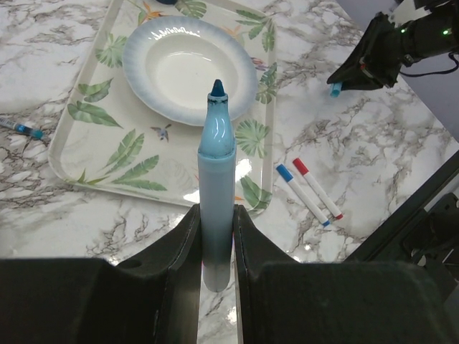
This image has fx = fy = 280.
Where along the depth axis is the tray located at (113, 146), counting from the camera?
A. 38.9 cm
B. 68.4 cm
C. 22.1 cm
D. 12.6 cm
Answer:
A
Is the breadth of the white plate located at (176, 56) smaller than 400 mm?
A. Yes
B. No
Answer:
A
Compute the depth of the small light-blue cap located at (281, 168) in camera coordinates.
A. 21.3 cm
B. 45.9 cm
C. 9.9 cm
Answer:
B
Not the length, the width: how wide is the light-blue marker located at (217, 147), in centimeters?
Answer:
1.4 cm.
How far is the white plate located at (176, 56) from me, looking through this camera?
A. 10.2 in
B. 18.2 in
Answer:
B
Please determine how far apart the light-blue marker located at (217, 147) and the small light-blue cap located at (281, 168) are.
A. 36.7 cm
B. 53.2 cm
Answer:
A
